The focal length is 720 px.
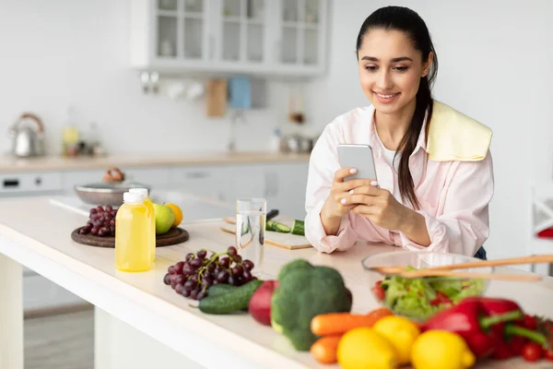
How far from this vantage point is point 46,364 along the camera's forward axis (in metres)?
3.40

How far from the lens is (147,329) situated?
4.85 ft

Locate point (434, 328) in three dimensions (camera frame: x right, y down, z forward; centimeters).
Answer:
(23, 21, 105)

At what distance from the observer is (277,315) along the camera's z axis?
1.13 m

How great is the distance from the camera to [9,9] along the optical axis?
4.60 metres

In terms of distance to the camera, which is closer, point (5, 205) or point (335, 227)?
point (335, 227)

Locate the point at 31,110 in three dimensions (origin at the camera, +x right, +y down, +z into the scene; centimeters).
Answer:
(-162, -49, 476)

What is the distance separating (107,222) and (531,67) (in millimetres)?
3361

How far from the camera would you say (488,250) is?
4781 millimetres

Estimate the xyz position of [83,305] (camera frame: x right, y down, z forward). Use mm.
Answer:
(-1154, 724, 4289)

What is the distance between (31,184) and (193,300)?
3.04m

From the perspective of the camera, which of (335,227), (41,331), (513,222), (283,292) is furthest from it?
(513,222)

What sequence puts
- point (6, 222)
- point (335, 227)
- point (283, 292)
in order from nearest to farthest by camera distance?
point (283, 292) < point (335, 227) < point (6, 222)

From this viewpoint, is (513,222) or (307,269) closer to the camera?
(307,269)

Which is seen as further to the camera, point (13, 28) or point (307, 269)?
point (13, 28)

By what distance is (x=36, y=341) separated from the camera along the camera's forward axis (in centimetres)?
373

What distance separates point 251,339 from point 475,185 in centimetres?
98

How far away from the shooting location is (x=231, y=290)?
132cm

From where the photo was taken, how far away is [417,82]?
6.33ft

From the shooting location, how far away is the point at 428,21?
506 cm

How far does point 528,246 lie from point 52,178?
2.75m

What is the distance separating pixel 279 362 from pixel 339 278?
17 centimetres

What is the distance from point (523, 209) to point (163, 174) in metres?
2.31
